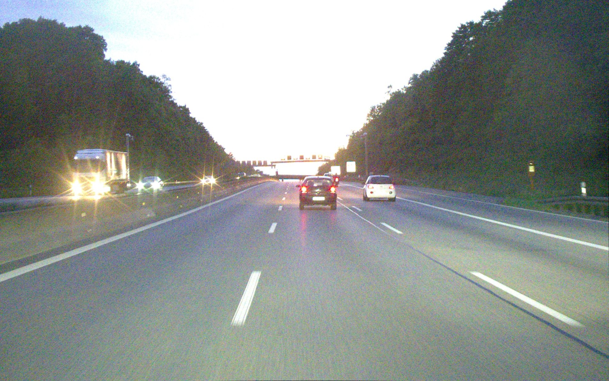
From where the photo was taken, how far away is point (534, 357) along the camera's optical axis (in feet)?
30.3

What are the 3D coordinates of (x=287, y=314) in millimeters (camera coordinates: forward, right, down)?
(11905, -163, 1387)

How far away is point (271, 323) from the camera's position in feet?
36.8

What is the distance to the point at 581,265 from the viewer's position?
61.7 feet

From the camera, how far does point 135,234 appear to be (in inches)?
1067

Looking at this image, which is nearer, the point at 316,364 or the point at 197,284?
the point at 316,364

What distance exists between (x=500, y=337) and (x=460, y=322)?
105cm

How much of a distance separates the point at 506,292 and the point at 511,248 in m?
8.76

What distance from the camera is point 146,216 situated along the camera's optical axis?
111 feet

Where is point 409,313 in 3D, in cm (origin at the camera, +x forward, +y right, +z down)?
(1210, 119, 140)

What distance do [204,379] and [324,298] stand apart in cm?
544

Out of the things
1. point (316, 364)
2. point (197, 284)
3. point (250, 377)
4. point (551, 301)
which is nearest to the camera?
point (250, 377)

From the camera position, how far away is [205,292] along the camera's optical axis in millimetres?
14017

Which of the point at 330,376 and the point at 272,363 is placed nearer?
the point at 330,376

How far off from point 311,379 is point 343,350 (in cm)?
134

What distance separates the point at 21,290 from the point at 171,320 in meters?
3.54

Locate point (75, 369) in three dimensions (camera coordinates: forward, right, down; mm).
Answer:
(8582, -1791, 1431)

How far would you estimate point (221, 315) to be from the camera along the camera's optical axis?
1181cm

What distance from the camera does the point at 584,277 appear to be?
1661 cm

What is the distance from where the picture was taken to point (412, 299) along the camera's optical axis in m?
13.4

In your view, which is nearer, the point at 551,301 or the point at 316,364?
the point at 316,364

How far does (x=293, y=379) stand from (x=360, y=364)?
2.88 feet

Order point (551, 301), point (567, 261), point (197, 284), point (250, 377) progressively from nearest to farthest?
1. point (250, 377)
2. point (551, 301)
3. point (197, 284)
4. point (567, 261)
